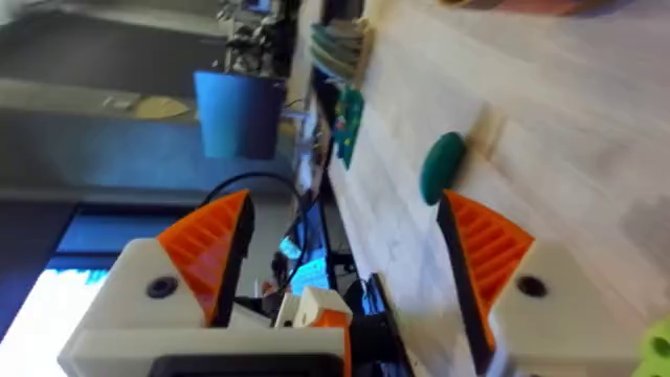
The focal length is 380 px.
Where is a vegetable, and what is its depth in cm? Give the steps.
Location: (442, 167)
Edges: (425, 202), (455, 132)
Span in pixels = √((455 - 425)² + (202 - 132)²) = 76 px
True span ≈ 8.4 cm
Depth = focal length × true span / span in pixels = 380 × 8.4 / 76 = 42.0 cm
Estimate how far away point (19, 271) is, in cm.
331.9
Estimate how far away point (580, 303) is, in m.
0.143
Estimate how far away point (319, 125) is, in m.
1.807
